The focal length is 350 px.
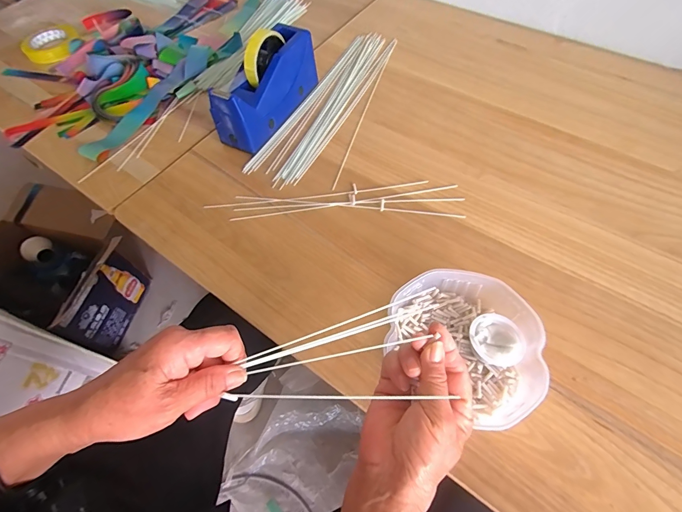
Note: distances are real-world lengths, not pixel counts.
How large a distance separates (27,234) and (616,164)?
1236mm

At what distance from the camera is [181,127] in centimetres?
59.9

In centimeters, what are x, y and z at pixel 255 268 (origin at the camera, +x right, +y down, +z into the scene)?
(-11.1, 1.7, 45.5)

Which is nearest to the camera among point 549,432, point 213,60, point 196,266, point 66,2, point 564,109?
point 549,432

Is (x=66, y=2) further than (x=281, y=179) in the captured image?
Yes

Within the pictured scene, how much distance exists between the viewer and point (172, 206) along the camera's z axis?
50.9 cm

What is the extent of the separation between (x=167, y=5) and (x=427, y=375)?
976 mm

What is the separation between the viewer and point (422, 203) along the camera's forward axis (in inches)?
19.23

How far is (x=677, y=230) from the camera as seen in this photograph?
0.45 meters

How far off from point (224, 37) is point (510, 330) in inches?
31.29

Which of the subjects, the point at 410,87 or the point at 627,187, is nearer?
the point at 627,187

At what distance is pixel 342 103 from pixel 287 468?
774 mm

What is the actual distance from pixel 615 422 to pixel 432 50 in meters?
0.66

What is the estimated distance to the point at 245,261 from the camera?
0.46 meters

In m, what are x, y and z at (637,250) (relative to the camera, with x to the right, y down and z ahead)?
(0.377, -0.007, 0.442)

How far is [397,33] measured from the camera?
0.71 meters

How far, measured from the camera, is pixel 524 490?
326 mm

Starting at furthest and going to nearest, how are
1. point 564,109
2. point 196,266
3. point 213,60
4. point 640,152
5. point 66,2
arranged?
point 66,2 > point 213,60 > point 564,109 > point 640,152 > point 196,266

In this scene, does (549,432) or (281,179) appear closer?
(549,432)

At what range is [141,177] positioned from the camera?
54.3cm

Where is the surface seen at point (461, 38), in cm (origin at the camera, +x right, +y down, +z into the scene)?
(23.5, -42.4, 67.7)

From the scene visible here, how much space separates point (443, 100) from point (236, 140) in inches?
14.01

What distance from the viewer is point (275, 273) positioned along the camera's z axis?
0.45 meters
